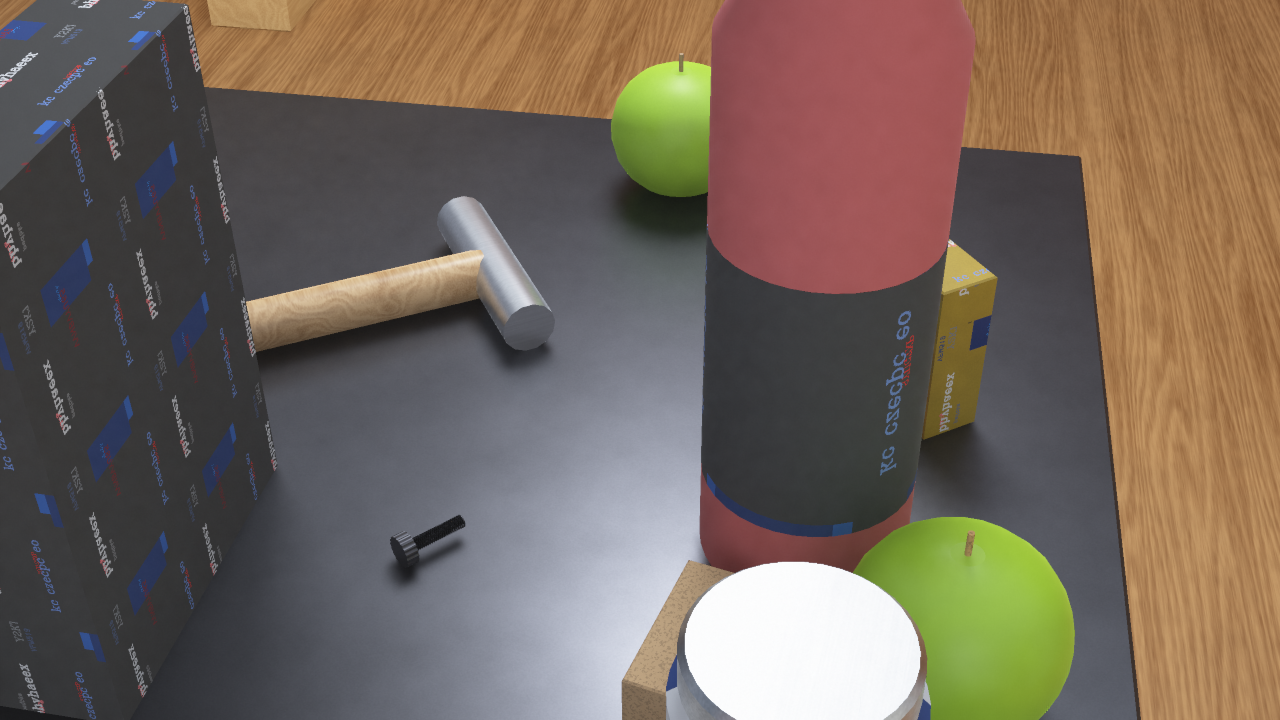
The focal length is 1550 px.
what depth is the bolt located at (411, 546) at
25.1 inches
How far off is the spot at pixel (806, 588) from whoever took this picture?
16.7 inches
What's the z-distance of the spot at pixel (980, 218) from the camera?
33.9 inches
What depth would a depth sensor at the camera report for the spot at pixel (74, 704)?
22.7 inches
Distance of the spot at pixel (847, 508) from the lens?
23.4 inches
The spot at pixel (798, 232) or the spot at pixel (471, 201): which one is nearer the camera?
The spot at pixel (798, 232)
